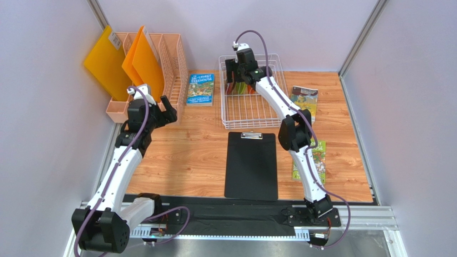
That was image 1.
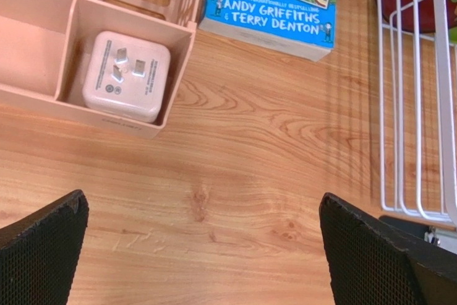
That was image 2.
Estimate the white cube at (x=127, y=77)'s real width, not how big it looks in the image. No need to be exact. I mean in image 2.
6 cm
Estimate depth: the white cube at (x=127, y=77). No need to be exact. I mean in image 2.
29 cm
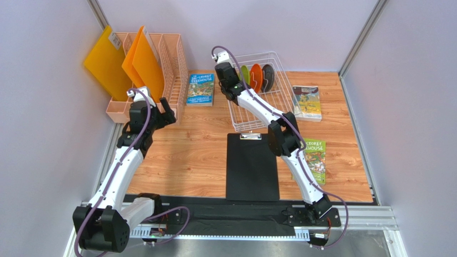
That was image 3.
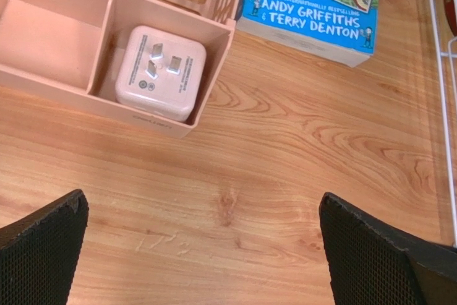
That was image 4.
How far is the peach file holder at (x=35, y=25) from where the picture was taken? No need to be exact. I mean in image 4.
30 cm
